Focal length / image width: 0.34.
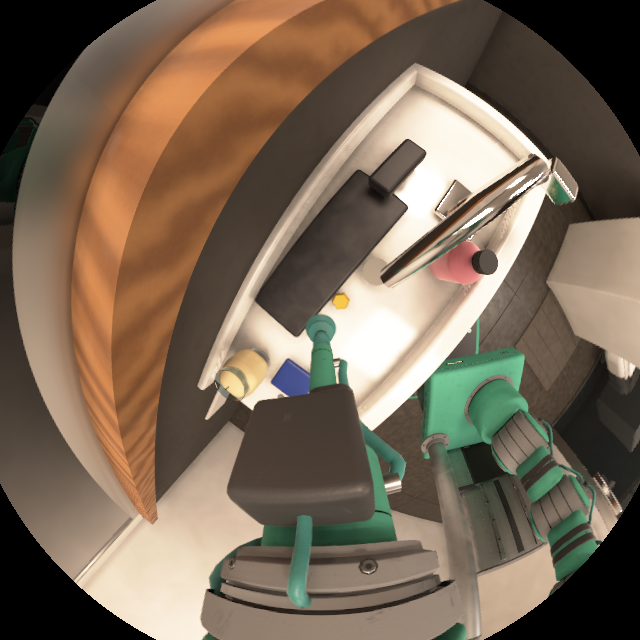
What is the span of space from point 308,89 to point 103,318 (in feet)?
0.517

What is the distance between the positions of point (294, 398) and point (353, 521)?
0.039m

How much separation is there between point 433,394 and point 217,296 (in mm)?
536

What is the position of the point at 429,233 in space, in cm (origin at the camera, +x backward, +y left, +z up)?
(-17.7, -10.5, 8.3)

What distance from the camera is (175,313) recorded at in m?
0.114

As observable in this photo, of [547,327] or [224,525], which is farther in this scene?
[547,327]

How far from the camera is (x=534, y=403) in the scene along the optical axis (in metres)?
1.121

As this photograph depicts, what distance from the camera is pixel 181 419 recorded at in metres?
0.524

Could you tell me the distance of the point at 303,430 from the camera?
0.048 meters

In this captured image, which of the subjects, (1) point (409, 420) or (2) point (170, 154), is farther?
(1) point (409, 420)

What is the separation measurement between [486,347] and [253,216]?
1529mm

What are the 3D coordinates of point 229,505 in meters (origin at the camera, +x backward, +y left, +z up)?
(-1.070, 0.660, -1.353)

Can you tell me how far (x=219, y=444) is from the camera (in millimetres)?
1485

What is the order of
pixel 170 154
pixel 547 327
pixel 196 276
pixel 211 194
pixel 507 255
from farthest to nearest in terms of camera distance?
pixel 547 327 > pixel 507 255 > pixel 196 276 > pixel 211 194 > pixel 170 154

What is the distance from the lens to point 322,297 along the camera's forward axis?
42.6 centimetres

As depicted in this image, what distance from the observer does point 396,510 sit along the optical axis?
1.692m

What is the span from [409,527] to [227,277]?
2.971m

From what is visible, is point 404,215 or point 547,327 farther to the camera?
point 547,327

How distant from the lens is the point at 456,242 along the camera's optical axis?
0.160 meters

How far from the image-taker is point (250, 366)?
417 mm

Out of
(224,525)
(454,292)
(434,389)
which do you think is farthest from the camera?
(224,525)

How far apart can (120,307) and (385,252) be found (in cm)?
41.4

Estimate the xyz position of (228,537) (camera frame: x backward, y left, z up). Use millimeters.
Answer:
(-836, 620, -1475)
